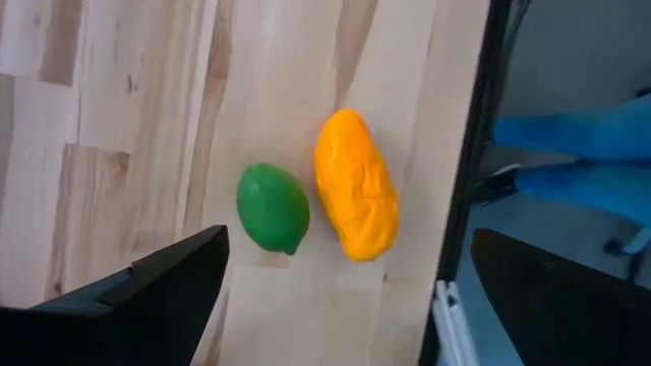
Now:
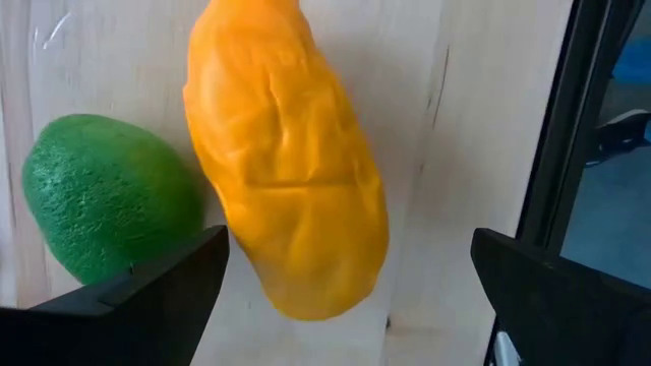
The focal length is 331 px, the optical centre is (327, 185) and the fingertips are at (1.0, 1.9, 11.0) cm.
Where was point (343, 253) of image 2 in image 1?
[384, 226]
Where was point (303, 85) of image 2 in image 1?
[373, 159]
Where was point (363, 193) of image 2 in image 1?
[395, 204]
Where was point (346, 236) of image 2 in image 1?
[390, 220]
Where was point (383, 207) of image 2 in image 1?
[398, 210]
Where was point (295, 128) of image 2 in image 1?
[370, 175]
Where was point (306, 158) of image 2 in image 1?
[374, 186]
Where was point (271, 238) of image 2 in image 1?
[357, 219]
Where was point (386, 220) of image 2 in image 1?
[399, 215]
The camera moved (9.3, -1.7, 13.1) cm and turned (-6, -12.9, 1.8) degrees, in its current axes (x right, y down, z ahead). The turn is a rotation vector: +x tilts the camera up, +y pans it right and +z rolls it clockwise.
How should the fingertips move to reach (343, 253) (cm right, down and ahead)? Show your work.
In image 1: (384, 226)
Lens distortion: small
Corrected for the turn = (384, 226) rotated by (6, 12.9, -1.8) degrees = (465, 189)
Shift in x = 465 - 343 = 122 px
Pixels from centre = 465 - 327 = 138 px
Depth = (focal length × move right - pixels from centre × move ahead) / shift = (331 × 9.3 - 138 × 13.1) / 122 = (3078.3 - 1807.8) / 122 = 1270.5 / 122 = 10.4 cm
Right of the camera = (x - centre x) × depth / focal length = (343 - 327) × 10.4 / 331 = 0.5 cm
Down from the camera = (y - centre y) × depth / focal length = (253 - 185) × 10.4 / 331 = 2.1 cm
From the fingertips = (right, down, depth) - fingertips = (0.5, 2.1, 10.4) - (1.0, 1.9, 11.0) = (-0.5, 0.2, -0.6) cm
Between the fingers? yes
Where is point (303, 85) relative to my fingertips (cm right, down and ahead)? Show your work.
In image 1: (373, 159)
Lens distortion: small
Corrected for the turn = (373, 159) rotated by (6, 12.9, -1.8) degrees = (453, 118)
Shift in x = 453 - 303 = 150 px
Pixels from centre = 453 - 327 = 126 px
Depth = (focal length × move right - pixels from centre × move ahead) / shift = (331 × 9.3 - 126 × 13.1) / 150 = (3078.3 - 1650.6) / 150 = 1427.7 / 150 = 9.5 cm
Right of the camera = (x - centre x) × depth / focal length = (303 - 327) × 9.5 / 331 = -0.7 cm
Down from the camera = (y - centre y) × depth / focal length = (85 - 185) × 9.5 / 331 = -2.9 cm
From the fingertips = (right, down, depth) - fingertips = (-0.7, -2.9, 9.5) - (1.0, 1.9, 11.0) = (-1.7, -4.8, -1.5) cm
Between the fingers? no
